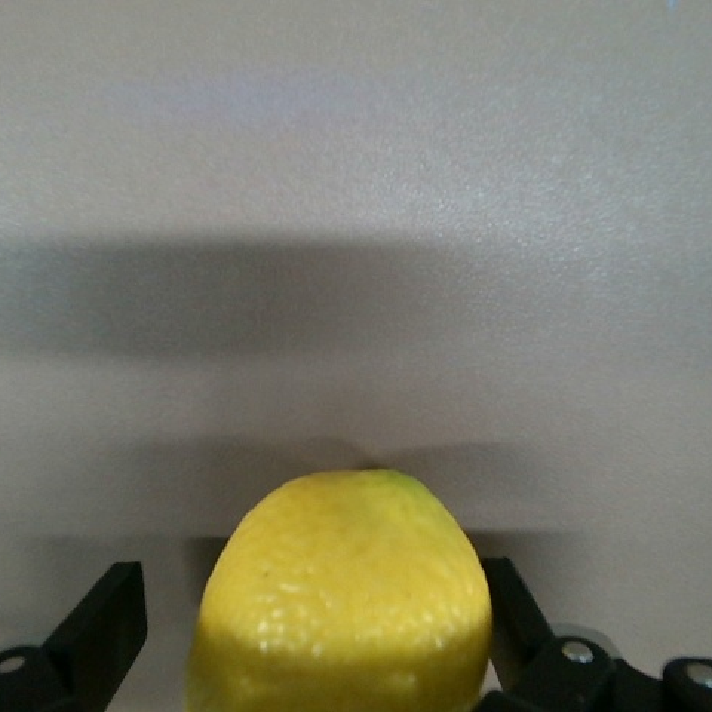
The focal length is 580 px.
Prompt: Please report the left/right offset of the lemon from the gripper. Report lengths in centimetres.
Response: right 0.9

